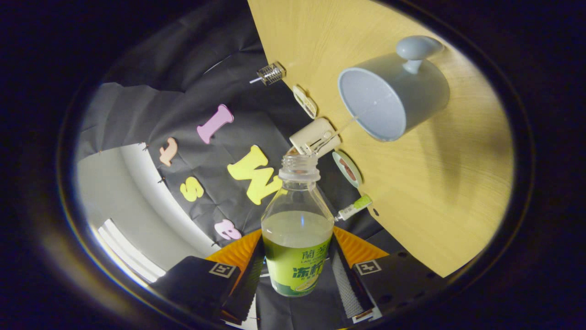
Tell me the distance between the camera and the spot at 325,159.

about 81.4 cm

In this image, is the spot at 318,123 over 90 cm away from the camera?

no

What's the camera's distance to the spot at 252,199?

about 93.9 cm

